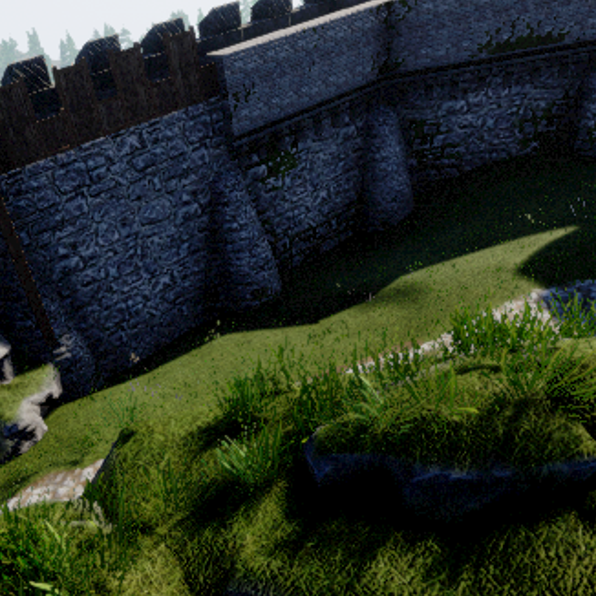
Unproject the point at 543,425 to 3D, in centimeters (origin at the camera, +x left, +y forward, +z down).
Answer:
(-214, 561, 118)

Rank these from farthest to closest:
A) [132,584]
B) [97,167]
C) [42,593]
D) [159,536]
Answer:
1. [97,167]
2. [159,536]
3. [132,584]
4. [42,593]

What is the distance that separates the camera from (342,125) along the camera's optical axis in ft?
85.5

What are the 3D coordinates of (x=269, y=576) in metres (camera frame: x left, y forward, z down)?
(0.26, 5.06, 2.54)

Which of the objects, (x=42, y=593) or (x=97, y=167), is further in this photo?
(x=97, y=167)

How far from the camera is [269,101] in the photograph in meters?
22.3

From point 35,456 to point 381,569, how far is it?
12472 millimetres

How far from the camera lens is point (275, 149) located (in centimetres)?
2378

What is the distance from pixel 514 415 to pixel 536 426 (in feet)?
0.65

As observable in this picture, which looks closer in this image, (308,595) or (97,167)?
(308,595)

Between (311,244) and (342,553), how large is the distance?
22179mm

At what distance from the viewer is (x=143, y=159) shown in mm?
19686

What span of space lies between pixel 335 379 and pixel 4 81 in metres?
18.8

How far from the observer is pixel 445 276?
68.2 ft

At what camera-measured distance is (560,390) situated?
5.89 meters

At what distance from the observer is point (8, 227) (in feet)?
51.5

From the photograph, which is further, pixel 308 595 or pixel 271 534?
pixel 271 534

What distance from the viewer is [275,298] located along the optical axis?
77.5 feet

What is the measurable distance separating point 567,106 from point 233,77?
48.0 ft

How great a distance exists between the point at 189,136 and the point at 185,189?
1.74 meters

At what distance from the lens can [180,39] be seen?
64.1 ft

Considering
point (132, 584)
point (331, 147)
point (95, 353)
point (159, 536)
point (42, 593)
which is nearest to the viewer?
point (42, 593)

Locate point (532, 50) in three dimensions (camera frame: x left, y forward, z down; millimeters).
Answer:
(-8562, 26109, -9156)
